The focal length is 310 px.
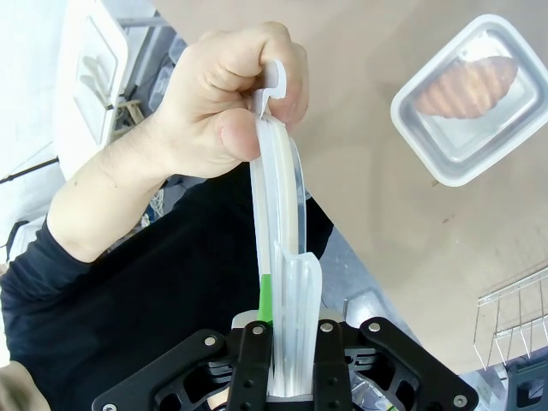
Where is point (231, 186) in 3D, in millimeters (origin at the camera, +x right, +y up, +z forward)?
(-90, 43, 639)

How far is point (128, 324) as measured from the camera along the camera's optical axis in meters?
0.388

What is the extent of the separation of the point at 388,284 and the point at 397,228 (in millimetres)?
115

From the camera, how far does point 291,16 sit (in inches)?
16.43

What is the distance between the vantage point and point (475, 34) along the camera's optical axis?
247mm

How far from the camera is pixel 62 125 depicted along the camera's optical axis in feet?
3.560

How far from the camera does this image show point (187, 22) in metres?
0.541

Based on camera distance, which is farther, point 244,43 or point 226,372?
point 244,43

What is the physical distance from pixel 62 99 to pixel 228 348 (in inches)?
52.30

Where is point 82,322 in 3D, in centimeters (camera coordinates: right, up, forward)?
(-27.2, -16.3, 35.8)

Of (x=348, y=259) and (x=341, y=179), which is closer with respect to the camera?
(x=341, y=179)

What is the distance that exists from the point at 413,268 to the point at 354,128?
0.244m

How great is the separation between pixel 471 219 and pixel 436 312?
7.40 inches

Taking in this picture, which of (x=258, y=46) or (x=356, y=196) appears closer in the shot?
(x=258, y=46)

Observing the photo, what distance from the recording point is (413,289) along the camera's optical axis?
480 mm

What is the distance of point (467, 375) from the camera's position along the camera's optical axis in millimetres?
1368

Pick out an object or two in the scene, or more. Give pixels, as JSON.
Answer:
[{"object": "translucent whitish plastic lid", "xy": [282, 258]}]

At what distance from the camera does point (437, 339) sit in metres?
0.483
